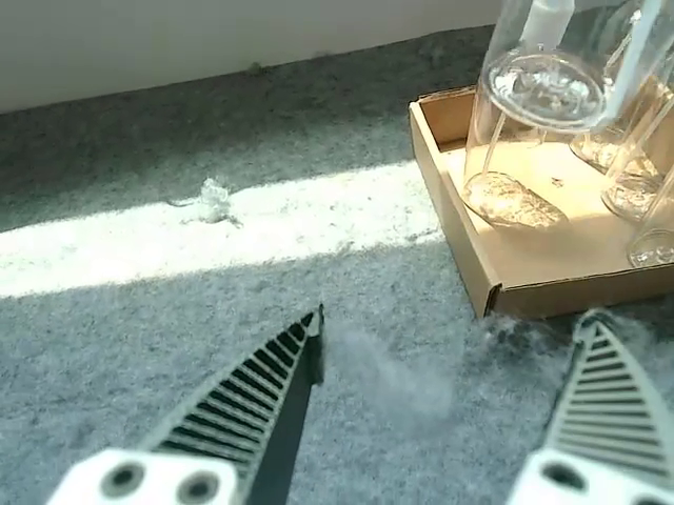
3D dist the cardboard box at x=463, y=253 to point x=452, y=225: 0.021 metres.
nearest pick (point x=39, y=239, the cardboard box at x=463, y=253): The cardboard box at x=463, y=253.
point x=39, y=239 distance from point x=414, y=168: 0.267 metres.
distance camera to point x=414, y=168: 0.332 metres.
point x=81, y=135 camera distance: 0.399 metres.
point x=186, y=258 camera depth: 0.308 metres.
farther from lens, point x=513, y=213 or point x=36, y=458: Point x=513, y=213.
